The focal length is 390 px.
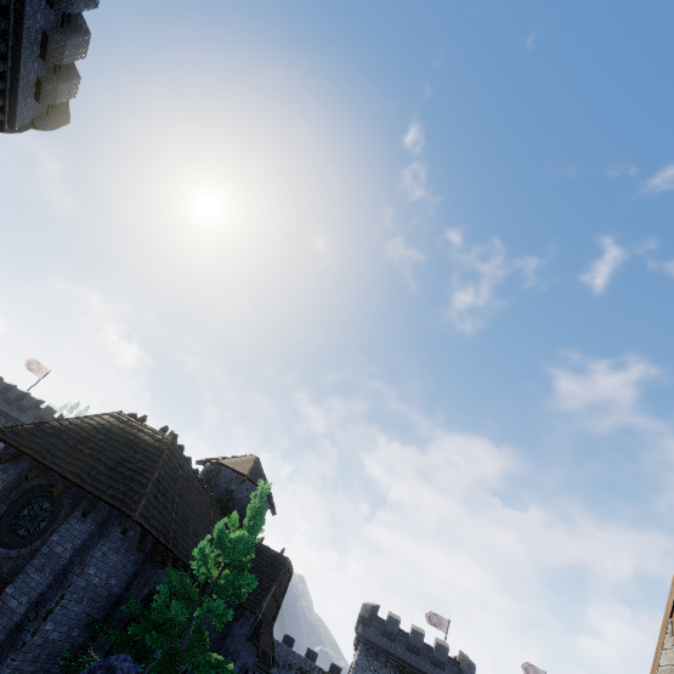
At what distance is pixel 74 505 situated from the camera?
1333cm

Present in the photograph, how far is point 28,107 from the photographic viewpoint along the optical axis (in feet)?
56.4

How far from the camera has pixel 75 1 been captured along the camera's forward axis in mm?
13488

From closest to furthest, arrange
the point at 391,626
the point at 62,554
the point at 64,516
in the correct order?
the point at 62,554 < the point at 64,516 < the point at 391,626

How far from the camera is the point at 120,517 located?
13.0m

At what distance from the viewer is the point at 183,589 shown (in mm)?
13584

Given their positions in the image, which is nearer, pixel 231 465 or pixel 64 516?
pixel 64 516

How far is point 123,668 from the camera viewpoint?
1100cm

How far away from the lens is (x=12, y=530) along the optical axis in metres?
13.1

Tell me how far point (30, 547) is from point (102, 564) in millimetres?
2239

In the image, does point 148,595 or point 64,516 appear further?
point 148,595

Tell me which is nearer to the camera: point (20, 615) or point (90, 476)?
point (20, 615)

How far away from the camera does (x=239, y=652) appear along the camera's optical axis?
20171 millimetres

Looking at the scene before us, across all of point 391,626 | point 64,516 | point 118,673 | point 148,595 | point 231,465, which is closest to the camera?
point 118,673

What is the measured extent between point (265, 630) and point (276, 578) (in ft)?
9.22

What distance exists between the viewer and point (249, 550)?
1506 centimetres

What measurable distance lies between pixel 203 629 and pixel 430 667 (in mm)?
36731

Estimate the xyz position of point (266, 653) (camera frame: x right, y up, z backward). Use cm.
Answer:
(-404, -1803, -2312)

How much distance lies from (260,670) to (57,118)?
168ft

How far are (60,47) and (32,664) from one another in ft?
69.6

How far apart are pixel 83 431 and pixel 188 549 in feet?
22.5

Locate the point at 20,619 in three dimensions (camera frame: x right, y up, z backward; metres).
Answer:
(-8.81, -7.81, -11.15)

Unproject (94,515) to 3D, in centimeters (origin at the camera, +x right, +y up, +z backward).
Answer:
(-787, -573, -1284)
